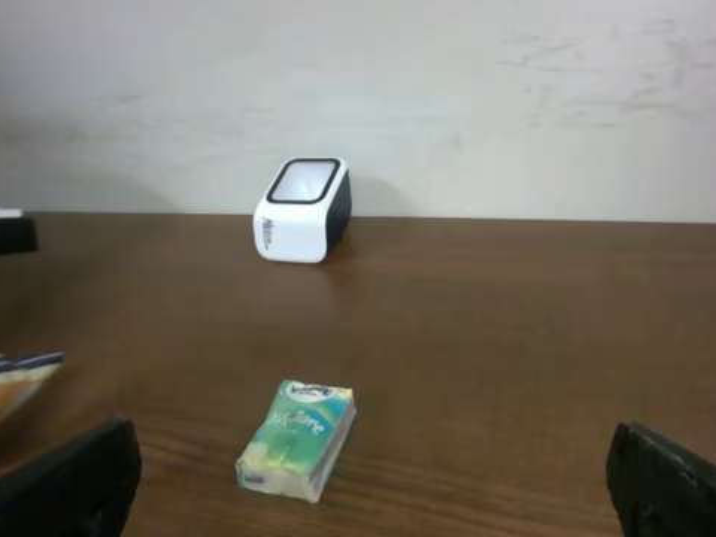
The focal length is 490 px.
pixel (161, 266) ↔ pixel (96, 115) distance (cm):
29.4
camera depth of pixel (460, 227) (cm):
60.1
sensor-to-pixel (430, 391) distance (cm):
35.4
